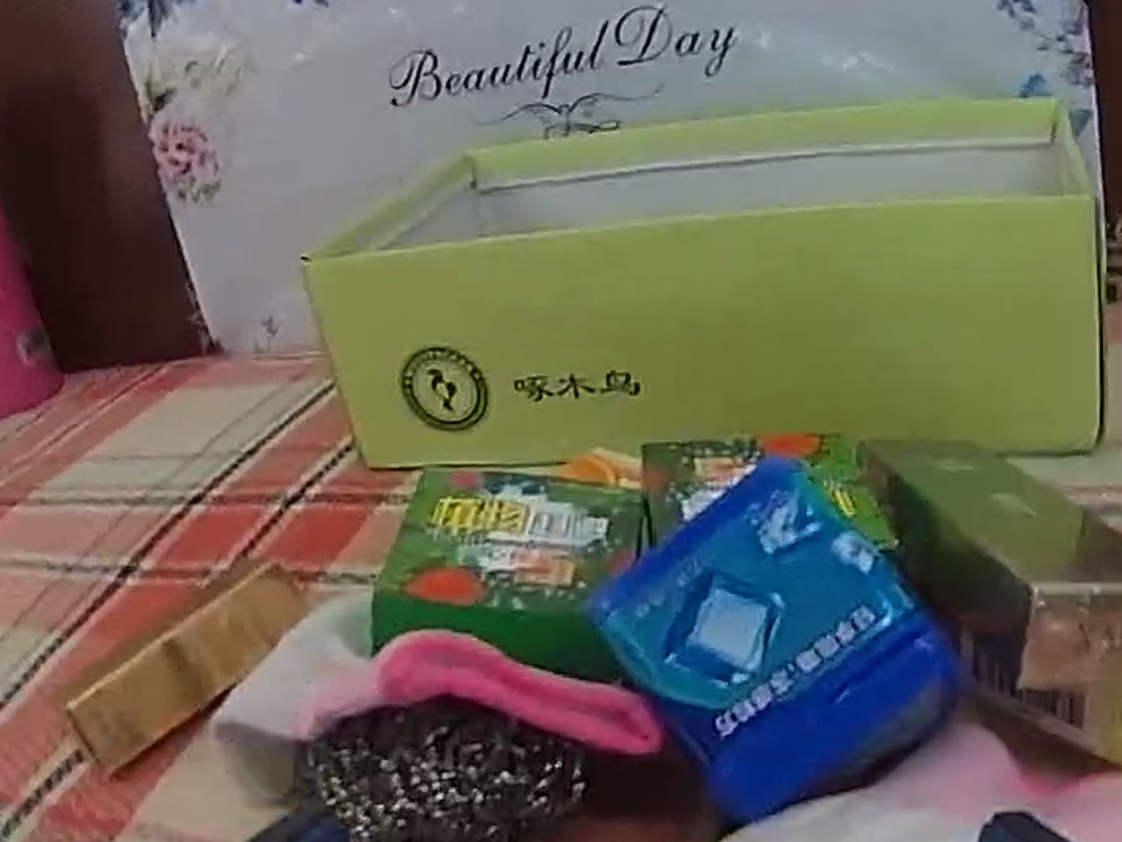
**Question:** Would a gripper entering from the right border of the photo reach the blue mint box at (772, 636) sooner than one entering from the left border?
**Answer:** Yes.

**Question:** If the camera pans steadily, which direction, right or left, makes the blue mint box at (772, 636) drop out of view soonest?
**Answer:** Left.

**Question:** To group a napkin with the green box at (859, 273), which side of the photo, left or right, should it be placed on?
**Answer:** Right.

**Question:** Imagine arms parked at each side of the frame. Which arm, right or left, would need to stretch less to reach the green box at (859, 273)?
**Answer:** Right.

